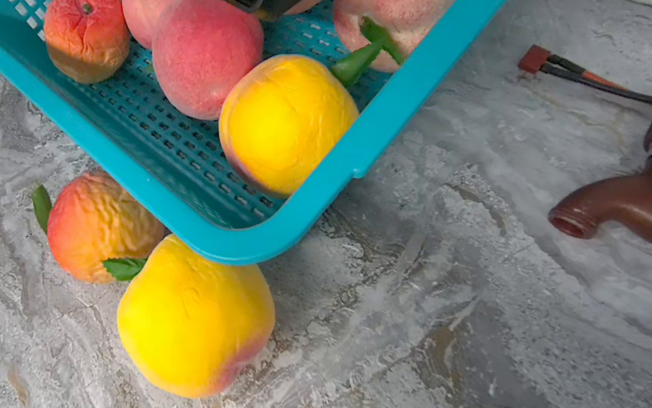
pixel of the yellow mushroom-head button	can't see any yellow mushroom-head button
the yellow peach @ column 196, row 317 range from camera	21 cm
